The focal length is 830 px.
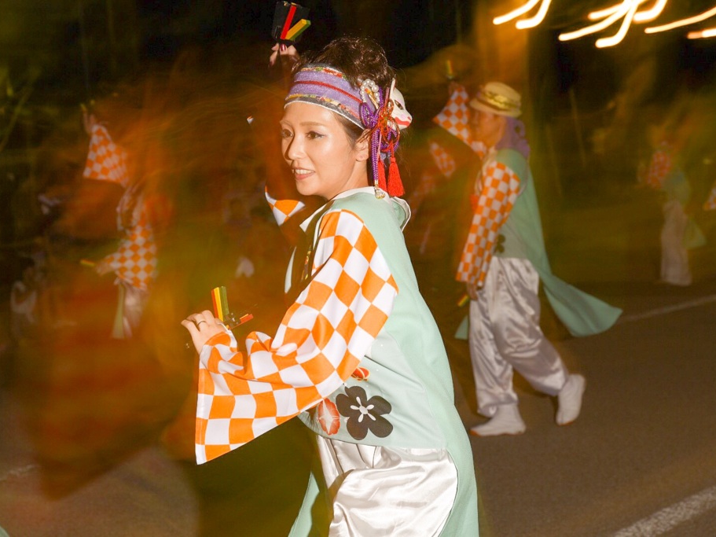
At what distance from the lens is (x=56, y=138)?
1120 cm

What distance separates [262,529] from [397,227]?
2280mm

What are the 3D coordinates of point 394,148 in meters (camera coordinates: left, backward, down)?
(-0.11, -2.44, -0.35)

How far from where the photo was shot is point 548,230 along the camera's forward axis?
587 inches

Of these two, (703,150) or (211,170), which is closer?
(211,170)

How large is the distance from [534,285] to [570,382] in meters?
0.66

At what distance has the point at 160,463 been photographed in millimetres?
4810

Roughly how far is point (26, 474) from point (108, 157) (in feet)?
10.4

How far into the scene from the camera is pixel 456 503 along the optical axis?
2123 millimetres

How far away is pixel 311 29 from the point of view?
12.2m

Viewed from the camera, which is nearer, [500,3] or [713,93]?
[500,3]

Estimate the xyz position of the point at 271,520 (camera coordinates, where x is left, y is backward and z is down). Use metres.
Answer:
(0.42, -4.05, 1.23)

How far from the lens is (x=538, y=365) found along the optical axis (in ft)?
17.0

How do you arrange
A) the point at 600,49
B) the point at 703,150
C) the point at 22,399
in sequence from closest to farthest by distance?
the point at 22,399
the point at 703,150
the point at 600,49

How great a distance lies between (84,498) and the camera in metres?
4.38

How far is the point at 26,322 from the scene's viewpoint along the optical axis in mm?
8137

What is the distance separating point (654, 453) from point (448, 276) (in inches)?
171

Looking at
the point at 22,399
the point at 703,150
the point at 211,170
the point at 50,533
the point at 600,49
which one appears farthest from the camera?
the point at 600,49

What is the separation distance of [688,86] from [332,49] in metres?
19.9

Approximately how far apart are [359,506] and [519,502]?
2.32 meters

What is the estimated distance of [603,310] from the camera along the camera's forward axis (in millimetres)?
5986

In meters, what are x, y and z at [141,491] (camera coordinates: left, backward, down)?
(1.16, -4.43, 1.19)

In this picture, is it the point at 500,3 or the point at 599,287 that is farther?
the point at 500,3
